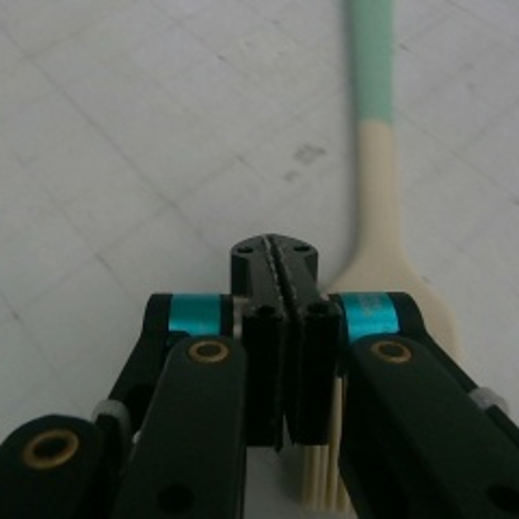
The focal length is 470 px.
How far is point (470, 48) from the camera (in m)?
0.152
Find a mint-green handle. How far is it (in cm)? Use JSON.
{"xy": [375, 81], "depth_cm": 14.6}
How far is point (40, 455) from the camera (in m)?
0.054
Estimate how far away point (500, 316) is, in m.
0.110
